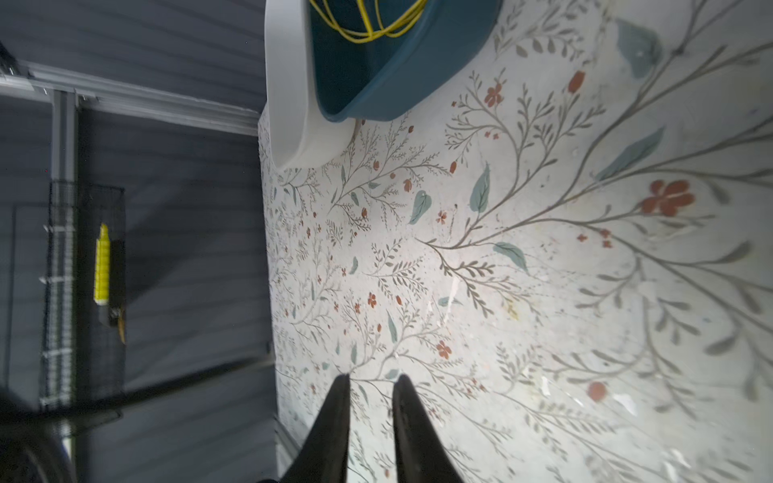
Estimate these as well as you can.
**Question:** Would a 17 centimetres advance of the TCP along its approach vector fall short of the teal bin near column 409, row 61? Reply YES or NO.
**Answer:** NO

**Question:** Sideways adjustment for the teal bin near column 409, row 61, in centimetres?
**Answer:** 2.5 centimetres to the right.

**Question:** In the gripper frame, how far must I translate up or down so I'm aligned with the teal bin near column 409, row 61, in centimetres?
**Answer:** 10.2 centimetres up.

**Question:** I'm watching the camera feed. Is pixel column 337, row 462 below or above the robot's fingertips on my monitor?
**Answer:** Below.

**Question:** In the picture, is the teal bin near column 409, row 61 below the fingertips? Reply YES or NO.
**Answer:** NO.

